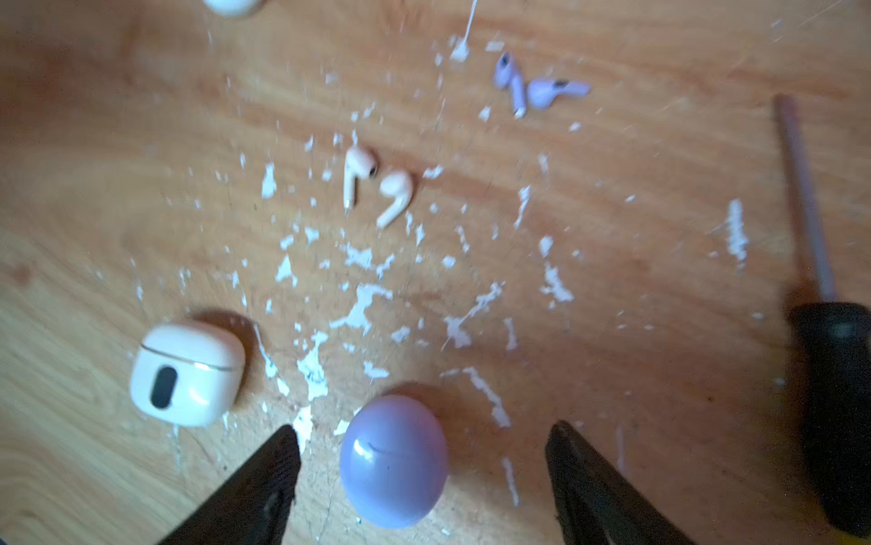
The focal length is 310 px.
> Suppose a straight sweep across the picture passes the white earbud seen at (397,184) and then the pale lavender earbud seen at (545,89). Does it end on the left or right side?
right
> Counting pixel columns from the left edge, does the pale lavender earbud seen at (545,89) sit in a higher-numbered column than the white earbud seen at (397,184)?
yes
